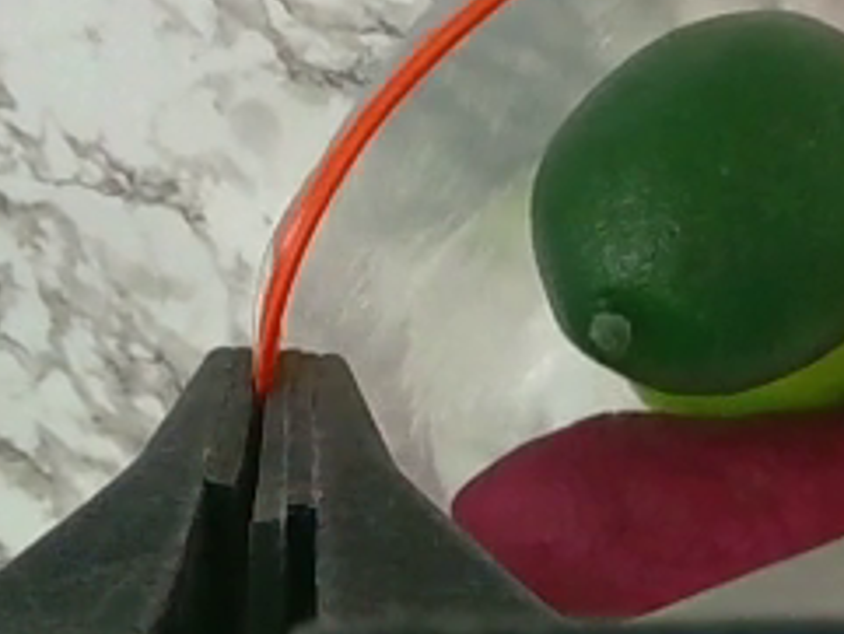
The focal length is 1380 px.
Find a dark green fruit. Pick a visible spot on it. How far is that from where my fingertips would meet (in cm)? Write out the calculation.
Where the fingertips would meet: pixel (272, 372), depth ≈ 14.9 cm
Dark green fruit: pixel (730, 197), depth ≈ 22.8 cm
Ahead = object depth - fingertip depth = 22.8 - 14.9 = 7.9 cm
Right of the fingertips ≈ 7.2 cm
Down from the fingertips ≈ -1.9 cm
Straight-line distance = √(ahead² + right² + down²) = √(7.9² + 7.2² + (-1.9)²) = 10.9 cm
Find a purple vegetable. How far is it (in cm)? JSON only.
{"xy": [621, 513], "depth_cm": 27.3}
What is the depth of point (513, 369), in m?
0.464
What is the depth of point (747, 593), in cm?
26.7
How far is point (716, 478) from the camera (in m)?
0.273
